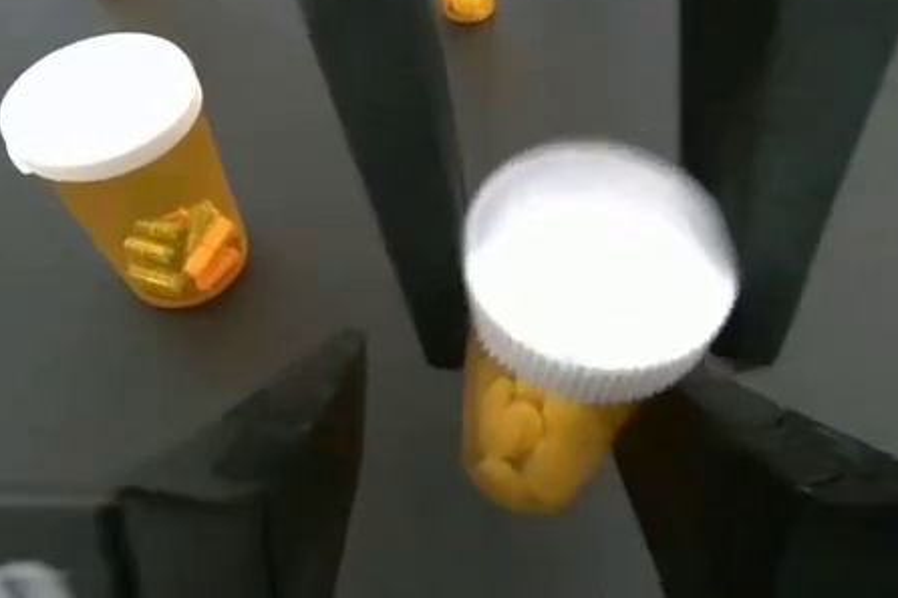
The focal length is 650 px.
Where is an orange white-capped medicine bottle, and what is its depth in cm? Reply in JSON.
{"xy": [103, 125], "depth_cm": 14.7}
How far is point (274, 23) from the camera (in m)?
0.27
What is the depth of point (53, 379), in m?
0.18
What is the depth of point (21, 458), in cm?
16.8
